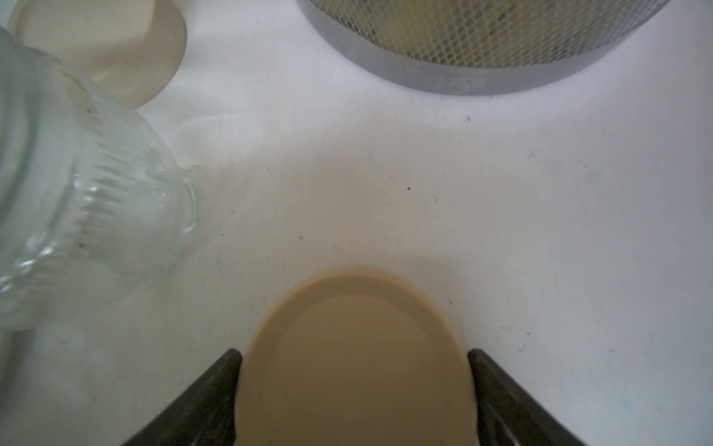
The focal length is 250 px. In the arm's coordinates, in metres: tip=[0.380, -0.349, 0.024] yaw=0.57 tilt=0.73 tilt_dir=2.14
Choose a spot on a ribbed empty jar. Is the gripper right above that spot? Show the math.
Ribbed empty jar: pixel (77, 185)
Where the gripper would land: (355, 358)
Offset right in the picture ≈ -0.072 m
Offset up in the picture ≈ 0.050 m
Picture right, in the arm's axes = (cos(yaw), sin(yaw)) = (cos(0.57), sin(0.57)) = (0.842, 0.540)
Picture up, in the arm's axes = (-sin(yaw), cos(yaw)) = (-0.540, 0.842)
Move = offset right × picture right + offset up × picture up = -0.072 × (0.842, 0.540) + 0.050 × (-0.540, 0.842) = (-0.088, 0.003) m
Goal = tip + move = (0.380, -0.349) + (-0.088, 0.003) = (0.292, -0.346) m
Distance to move = √((-0.088)² + 0.003²) = 0.088 m
Lined up (within 0.02 m)? 0.088 ≥ 0.02, so no
